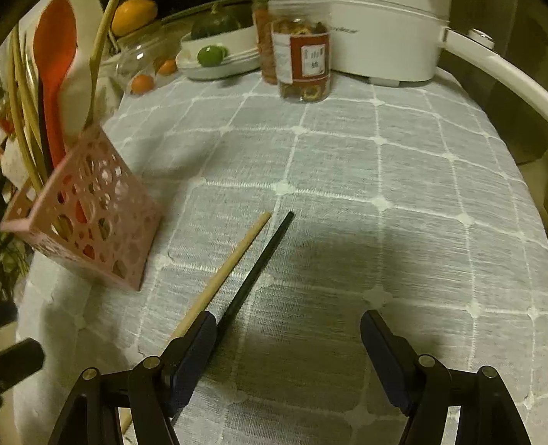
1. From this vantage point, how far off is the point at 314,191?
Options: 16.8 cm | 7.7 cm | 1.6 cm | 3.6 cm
16.8 cm
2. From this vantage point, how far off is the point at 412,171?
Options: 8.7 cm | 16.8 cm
16.8 cm
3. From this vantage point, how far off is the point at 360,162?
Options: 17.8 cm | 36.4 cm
17.8 cm
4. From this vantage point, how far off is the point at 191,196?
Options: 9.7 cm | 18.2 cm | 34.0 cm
18.2 cm
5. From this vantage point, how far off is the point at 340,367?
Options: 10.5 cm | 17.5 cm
10.5 cm
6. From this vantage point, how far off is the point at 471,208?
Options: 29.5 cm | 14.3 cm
14.3 cm
